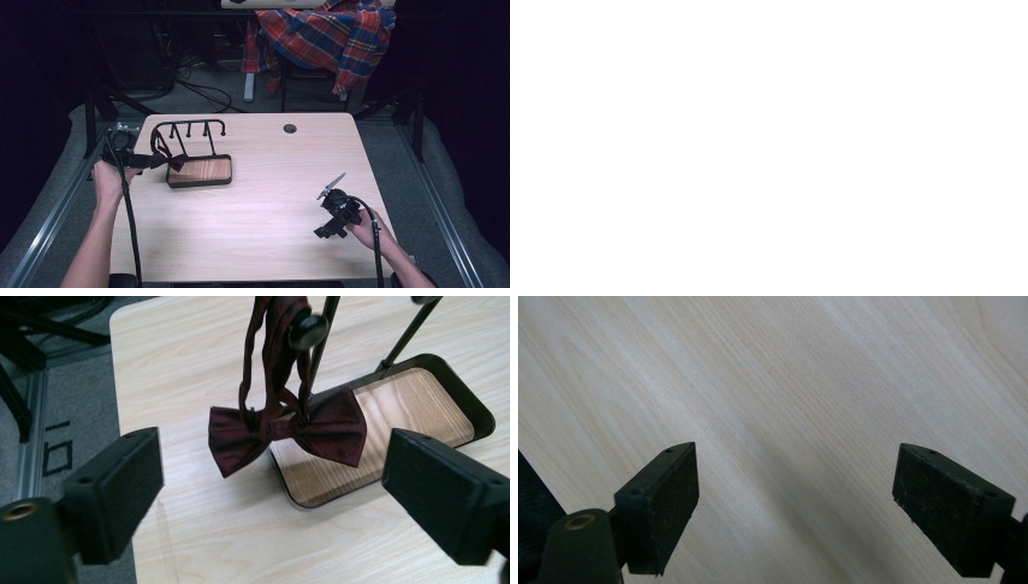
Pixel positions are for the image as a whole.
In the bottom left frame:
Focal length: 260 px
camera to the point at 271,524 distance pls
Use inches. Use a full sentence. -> The distance from the camera to the point at 271,524 is 9.4 inches.
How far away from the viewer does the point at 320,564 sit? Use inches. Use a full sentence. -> The depth of the point at 320,564 is 8.9 inches.
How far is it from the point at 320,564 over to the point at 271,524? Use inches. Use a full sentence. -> The Euclidean distance from the point at 320,564 to the point at 271,524 measures 2.1 inches.
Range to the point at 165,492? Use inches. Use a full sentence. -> From where the picture was taken, the point at 165,492 is about 10.2 inches away.
